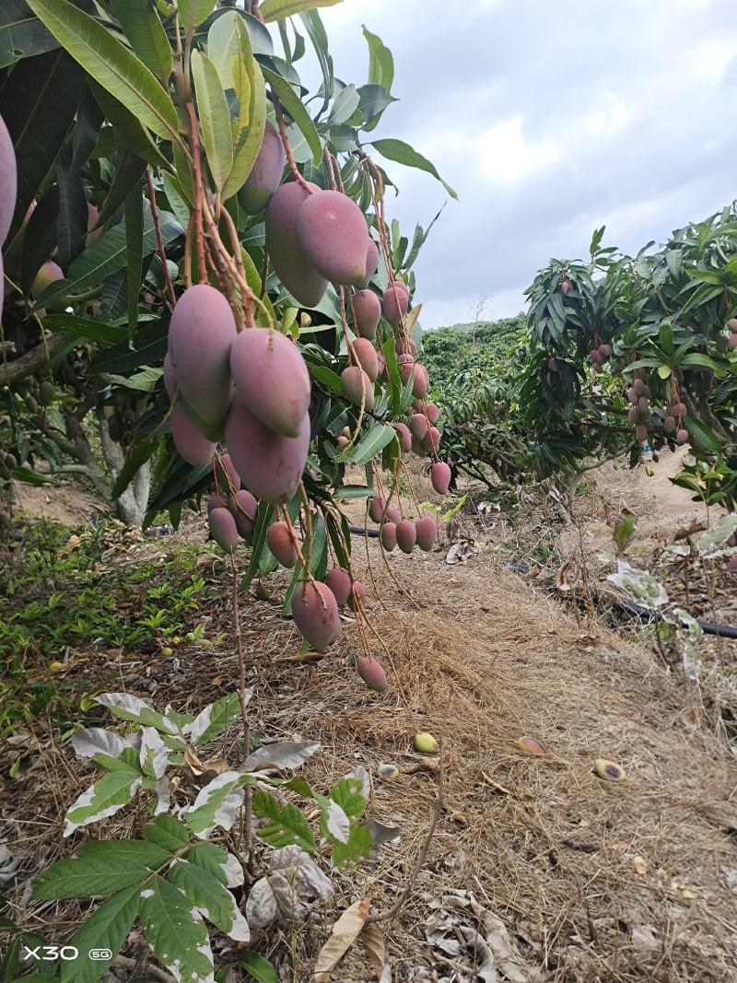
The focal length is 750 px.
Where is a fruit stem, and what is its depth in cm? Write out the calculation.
Location: (196, 188)
Edges: (191, 101), (203, 282)
Span in pixels = sqrt((203 - 191)^2 + (282 - 101)^2) = 181 px
Physical span ≈ 16.6 cm
Depth = focal length * physical span / span in pixels = 750 * 16.6 / 181 = 68.8 cm
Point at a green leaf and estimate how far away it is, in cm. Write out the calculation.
Location: (254, 116)
Edges: (231, 196), (240, 19)
Span in pixels = sqrt((240 - 231)^2 + (196 - 19)^2) = 177 px
Physical span ≈ 17.1 cm
Depth = focal length * physical span / span in pixels = 750 * 17.1 / 177 = 72.5 cm
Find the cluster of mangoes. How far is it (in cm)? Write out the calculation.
Location: (237, 393)
Edges: (184, 293), (290, 497)
Span in pixels = sqrt((290 - 184)^2 + (497 - 293)^2) = 230 px
Physical span ≈ 19.7 cm
Depth = focal length * physical span / span in pixels = 750 * 19.7 / 230 = 64.2 cm
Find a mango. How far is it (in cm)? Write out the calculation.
Location: (271, 379)
Edges: (249, 328), (296, 436)
Span in pixels = sqrt((296 - 249)^2 + (436 - 328)^2) = 118 px
Physical span ≈ 9.8 cm
Depth = focal length * physical span / span in pixels = 750 * 9.8 / 118 = 62.3 cm
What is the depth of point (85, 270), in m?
1.061
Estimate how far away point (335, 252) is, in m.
0.754
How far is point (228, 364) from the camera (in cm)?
64.4
